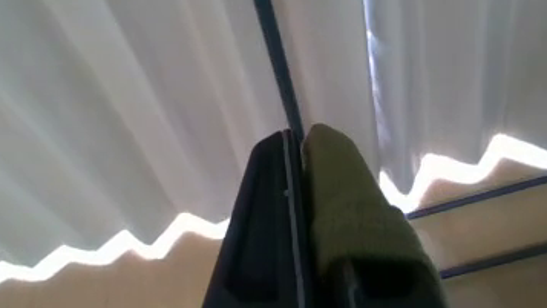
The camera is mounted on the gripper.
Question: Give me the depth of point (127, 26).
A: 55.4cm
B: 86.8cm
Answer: B

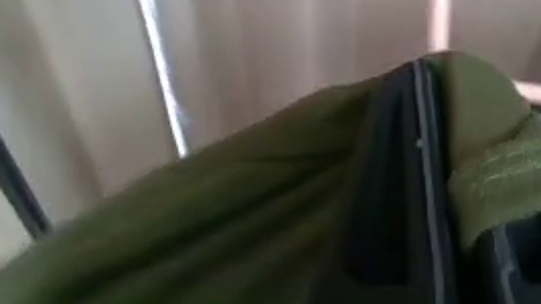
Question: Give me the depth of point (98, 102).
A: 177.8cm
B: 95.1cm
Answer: B

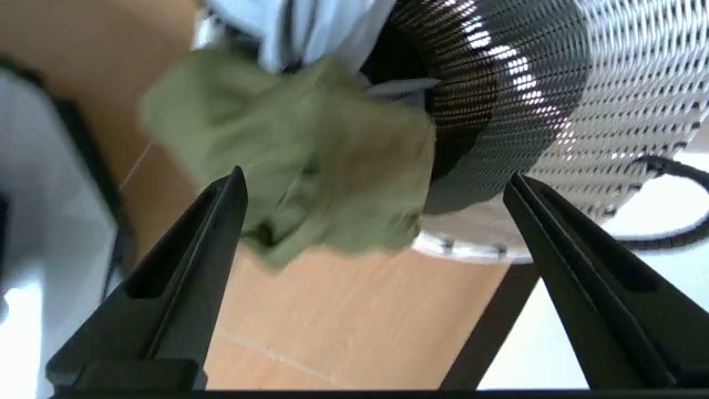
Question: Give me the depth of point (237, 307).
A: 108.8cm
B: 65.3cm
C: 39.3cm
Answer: B

